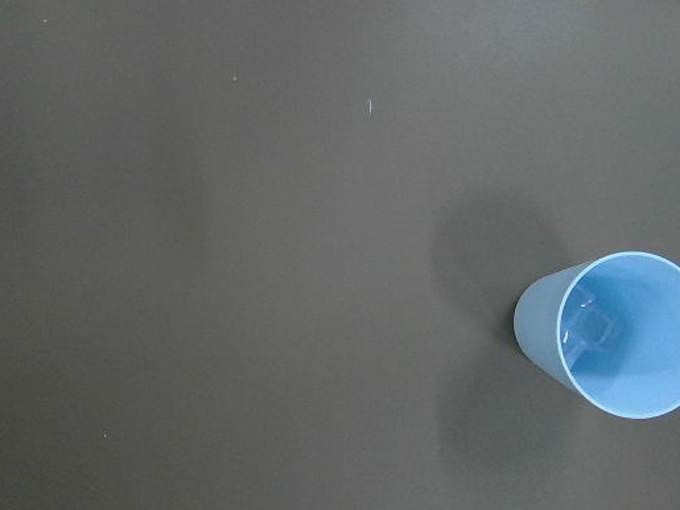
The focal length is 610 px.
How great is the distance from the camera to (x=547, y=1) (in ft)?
1.232

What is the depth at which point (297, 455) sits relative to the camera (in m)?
0.349

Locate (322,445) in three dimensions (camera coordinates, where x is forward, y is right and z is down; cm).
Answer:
(35.0, -1.0, 10.8)

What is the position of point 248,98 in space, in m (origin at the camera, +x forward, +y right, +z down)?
(0.356, -0.053, -0.091)

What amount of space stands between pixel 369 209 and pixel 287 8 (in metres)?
0.129

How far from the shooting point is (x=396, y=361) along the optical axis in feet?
1.169

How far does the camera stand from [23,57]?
34.5cm

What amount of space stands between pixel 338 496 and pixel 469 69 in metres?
0.261

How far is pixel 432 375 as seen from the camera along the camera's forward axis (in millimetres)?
358

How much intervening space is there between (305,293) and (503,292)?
117 millimetres

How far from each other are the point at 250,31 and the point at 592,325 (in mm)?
263

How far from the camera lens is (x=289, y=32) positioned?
0.360 m

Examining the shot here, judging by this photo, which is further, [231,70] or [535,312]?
[231,70]

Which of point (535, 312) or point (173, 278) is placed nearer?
point (535, 312)

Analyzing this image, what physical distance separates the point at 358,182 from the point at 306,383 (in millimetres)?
120

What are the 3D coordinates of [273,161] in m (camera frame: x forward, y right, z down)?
(0.356, -0.038, -0.054)

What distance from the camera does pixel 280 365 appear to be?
0.350 m

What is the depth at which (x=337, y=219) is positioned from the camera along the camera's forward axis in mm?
357

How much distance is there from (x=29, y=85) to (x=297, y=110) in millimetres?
153

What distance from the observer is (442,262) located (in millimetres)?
362

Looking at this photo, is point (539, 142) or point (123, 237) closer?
point (123, 237)
